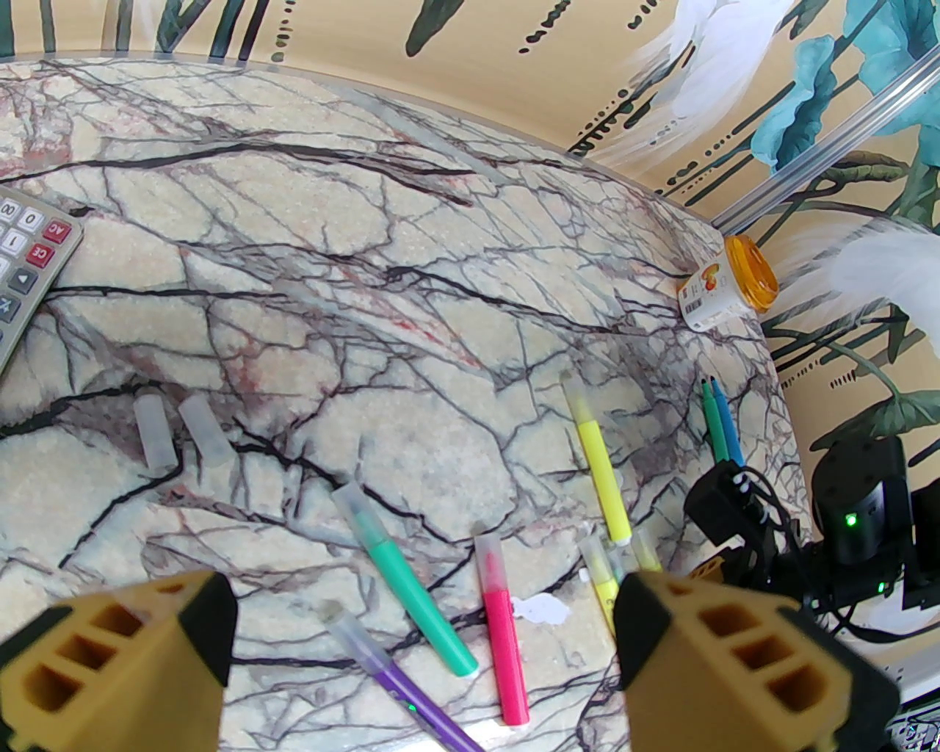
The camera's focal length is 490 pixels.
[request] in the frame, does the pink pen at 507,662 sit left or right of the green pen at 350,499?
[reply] Right.
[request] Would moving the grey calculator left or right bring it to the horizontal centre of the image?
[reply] Right.
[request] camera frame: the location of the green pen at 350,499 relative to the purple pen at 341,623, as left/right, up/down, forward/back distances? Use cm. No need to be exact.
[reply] Right 0cm, up 6cm, forward 3cm.
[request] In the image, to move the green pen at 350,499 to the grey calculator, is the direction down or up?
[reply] Up.
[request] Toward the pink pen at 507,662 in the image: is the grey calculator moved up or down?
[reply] Down.
